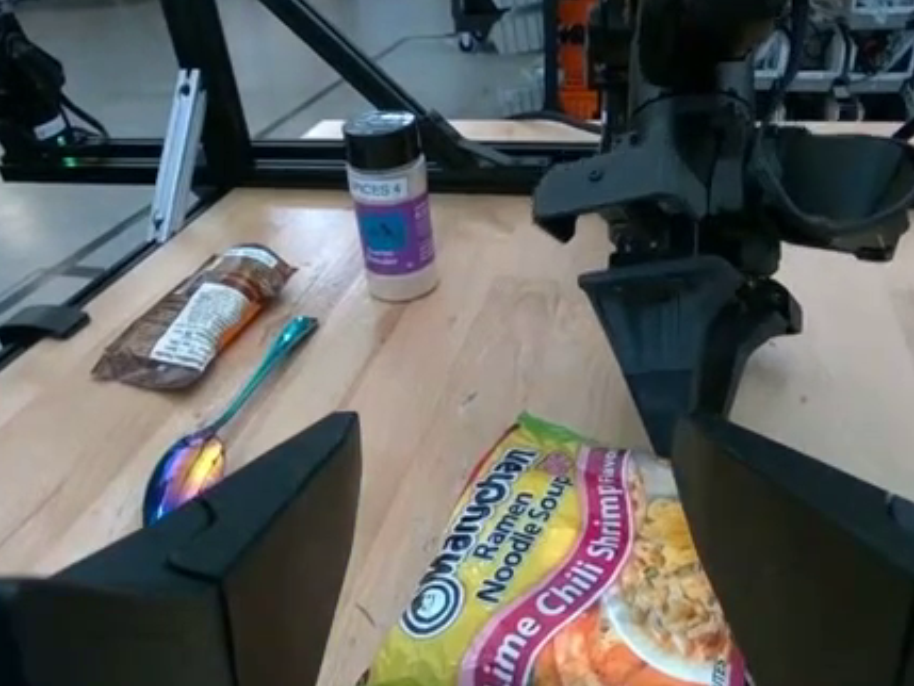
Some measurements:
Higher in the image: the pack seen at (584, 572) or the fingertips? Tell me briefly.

In the image, the fingertips appear higher than the pack seen at (584, 572).

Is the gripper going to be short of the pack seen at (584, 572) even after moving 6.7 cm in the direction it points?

yep

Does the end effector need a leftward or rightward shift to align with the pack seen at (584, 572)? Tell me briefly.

The pack seen at (584, 572) lies to the gripper's right.

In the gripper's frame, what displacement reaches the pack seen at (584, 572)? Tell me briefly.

You'd move 3.3 cm right, 10.0 cm down and 8.5 cm forward.

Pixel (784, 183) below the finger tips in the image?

Nope.

